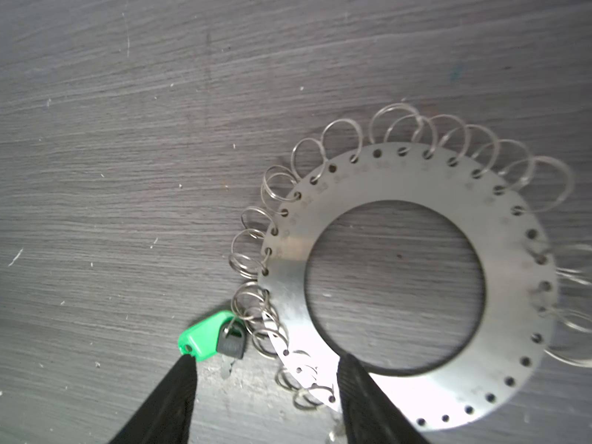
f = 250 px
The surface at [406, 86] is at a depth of 14 cm.
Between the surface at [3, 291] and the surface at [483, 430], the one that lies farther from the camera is the surface at [3, 291].
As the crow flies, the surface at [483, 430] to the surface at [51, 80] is 35 cm.
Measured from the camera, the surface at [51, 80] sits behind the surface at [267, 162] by 3 cm.
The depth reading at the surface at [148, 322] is 16 cm.
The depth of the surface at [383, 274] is 14 cm.
